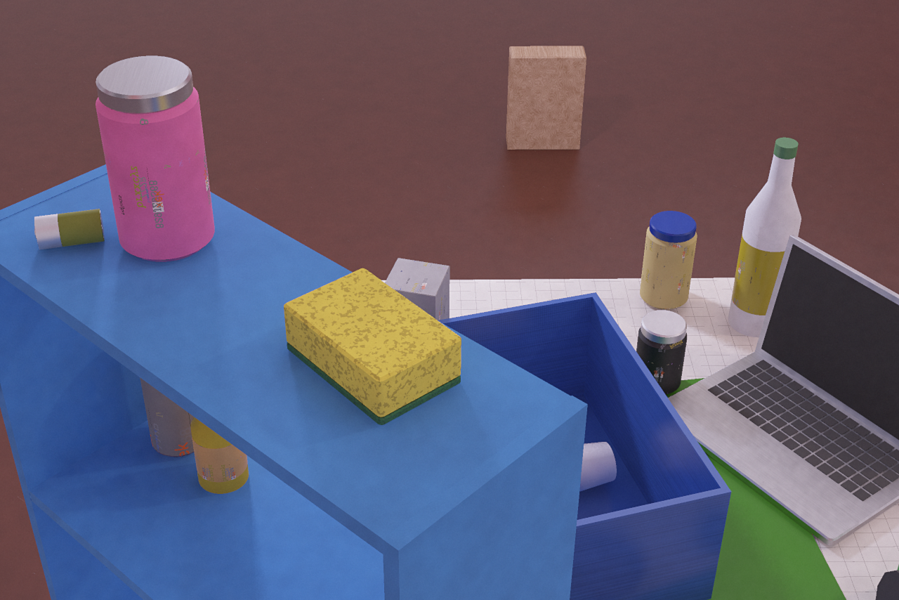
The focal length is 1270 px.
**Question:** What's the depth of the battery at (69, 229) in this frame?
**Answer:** About 1.0 m.

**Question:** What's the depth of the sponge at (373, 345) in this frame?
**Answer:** About 0.8 m.

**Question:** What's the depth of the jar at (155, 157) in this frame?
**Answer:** About 0.9 m.

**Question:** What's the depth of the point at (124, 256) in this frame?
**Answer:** About 1.0 m.

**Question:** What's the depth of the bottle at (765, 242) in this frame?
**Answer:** About 1.8 m.

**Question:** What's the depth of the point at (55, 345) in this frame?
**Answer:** About 1.1 m.

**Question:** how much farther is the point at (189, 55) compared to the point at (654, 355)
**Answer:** About 2.6 m.

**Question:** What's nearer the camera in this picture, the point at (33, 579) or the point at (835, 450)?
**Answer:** The point at (835, 450).

